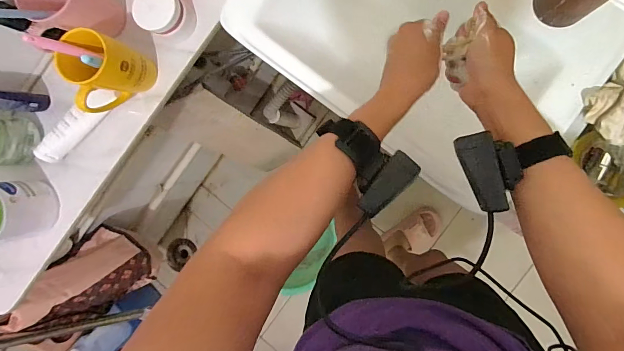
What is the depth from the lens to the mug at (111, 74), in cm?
49.4
